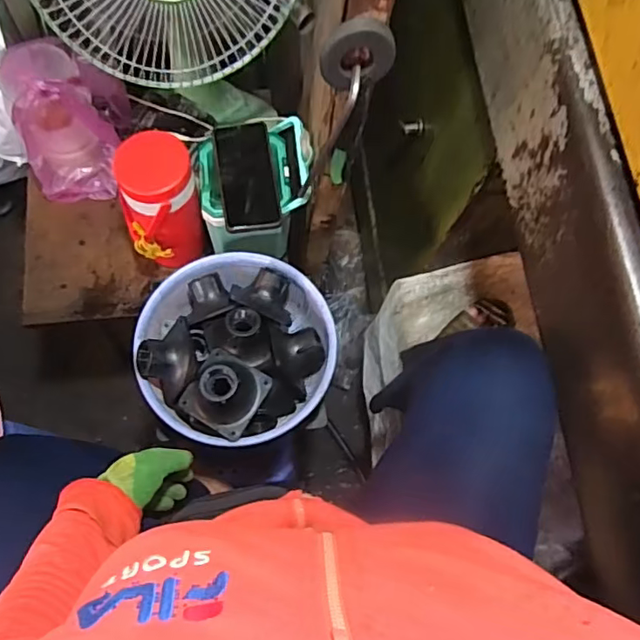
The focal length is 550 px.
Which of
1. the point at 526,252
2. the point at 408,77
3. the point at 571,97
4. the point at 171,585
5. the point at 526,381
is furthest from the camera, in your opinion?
the point at 408,77

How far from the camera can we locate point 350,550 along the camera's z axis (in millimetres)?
298

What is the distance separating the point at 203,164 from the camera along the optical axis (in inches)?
31.28

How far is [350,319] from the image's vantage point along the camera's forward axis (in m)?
1.26

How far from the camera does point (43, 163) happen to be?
2.933 ft

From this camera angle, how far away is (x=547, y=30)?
616 mm

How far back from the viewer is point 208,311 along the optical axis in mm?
748

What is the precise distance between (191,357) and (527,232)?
0.41 metres

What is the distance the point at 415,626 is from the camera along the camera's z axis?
240 mm

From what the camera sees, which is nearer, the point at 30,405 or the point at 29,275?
the point at 29,275

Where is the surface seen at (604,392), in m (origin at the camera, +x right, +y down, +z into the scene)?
(0.254, 0.070, 0.527)

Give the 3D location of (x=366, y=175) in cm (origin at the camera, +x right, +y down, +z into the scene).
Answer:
(9.6, -32.2, 132.9)

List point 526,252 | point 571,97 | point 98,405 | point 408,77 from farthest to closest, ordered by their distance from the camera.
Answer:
point 98,405
point 408,77
point 526,252
point 571,97

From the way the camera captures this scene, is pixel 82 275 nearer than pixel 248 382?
No

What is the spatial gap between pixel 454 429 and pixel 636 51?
1.150ft

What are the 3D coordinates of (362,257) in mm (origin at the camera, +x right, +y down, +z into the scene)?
(94, -146, 1403)

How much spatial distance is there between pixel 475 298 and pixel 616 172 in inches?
18.12

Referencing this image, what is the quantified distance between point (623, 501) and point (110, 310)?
0.74 m

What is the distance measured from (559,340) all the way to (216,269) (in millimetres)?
435

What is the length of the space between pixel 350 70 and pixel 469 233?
1.337ft

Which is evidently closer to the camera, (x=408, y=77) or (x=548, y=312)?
(x=548, y=312)

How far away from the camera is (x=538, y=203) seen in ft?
2.08

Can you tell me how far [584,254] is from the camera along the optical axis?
55.7 centimetres
